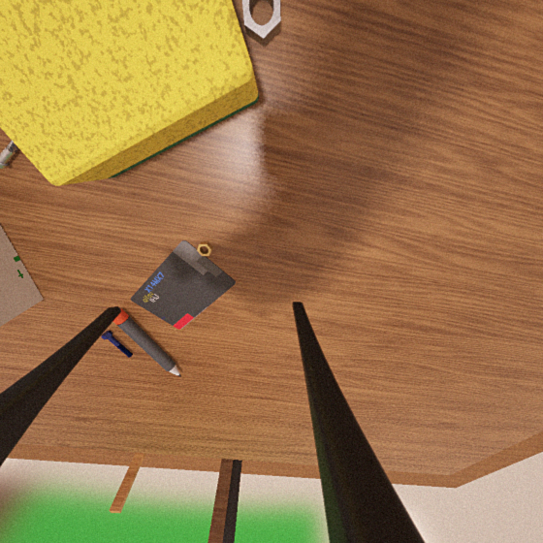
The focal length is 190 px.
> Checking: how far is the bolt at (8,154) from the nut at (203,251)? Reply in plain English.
About 12.2 cm, straight-line.
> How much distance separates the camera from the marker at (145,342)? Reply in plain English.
It's roughly 19.5 cm from the lens.
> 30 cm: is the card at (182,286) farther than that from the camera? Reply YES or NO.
NO
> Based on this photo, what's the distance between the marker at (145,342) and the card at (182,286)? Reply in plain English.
About 8.0 cm.
